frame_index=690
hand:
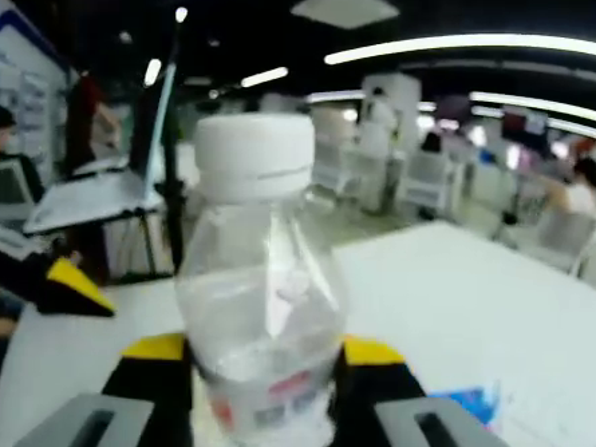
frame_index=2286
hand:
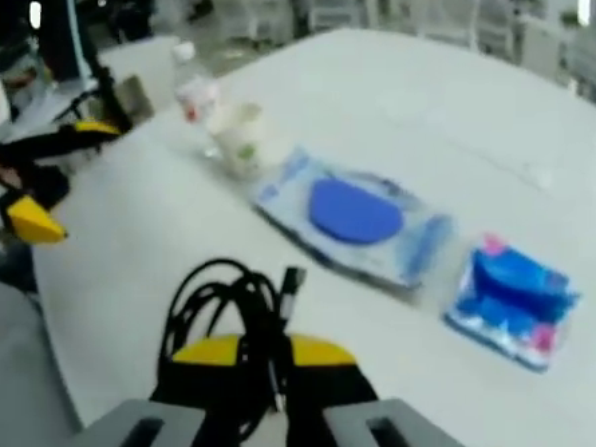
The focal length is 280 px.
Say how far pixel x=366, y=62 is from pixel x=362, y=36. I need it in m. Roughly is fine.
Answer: 0.3
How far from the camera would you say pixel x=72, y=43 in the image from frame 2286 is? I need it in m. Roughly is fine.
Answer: 0.4
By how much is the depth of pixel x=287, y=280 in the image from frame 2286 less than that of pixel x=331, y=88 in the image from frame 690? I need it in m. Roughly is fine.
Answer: 4.7
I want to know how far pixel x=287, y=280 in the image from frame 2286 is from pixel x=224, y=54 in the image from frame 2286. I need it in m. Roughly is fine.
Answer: 3.6
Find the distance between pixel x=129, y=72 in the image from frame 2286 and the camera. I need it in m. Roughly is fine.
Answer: 1.5
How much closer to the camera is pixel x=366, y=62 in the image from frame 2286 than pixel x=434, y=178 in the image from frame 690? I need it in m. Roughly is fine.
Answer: 1.9
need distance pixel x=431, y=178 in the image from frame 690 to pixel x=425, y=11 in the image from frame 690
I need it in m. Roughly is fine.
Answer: 2.0
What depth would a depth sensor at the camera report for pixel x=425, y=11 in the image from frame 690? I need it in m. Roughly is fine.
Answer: 2.3
